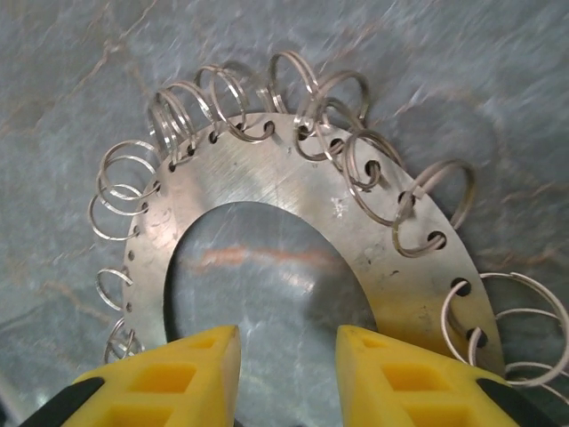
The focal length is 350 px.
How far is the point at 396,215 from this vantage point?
8.7 centimetres

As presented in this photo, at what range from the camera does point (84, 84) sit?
16.2 centimetres

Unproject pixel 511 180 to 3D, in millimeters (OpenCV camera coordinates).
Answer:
(47, -6, 73)

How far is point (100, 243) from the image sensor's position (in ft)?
0.546

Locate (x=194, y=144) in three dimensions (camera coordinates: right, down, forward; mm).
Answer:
(-33, -23, 123)

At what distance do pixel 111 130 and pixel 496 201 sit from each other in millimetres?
150

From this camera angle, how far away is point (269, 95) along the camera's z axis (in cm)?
10.5

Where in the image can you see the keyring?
(268, 139)

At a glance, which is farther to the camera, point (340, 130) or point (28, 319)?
point (28, 319)

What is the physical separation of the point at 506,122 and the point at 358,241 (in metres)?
0.043

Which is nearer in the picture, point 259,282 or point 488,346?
point 488,346

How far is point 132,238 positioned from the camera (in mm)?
144

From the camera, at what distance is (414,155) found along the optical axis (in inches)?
3.28

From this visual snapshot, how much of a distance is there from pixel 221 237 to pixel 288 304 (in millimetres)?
33

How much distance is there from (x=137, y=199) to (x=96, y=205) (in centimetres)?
3.4

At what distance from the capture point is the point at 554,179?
69mm

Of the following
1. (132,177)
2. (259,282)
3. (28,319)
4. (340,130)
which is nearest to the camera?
(340,130)

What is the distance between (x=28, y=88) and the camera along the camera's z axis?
195mm
